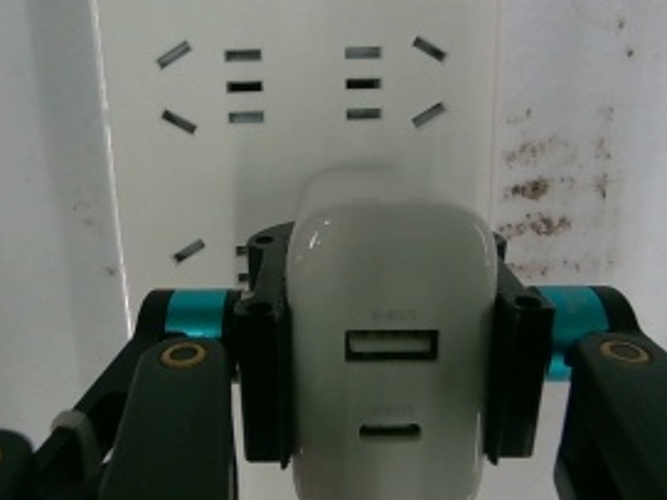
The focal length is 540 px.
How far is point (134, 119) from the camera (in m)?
0.113
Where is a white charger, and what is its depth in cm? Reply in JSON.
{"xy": [392, 252], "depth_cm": 7.8}
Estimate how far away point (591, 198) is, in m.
0.153
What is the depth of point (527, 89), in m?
0.145
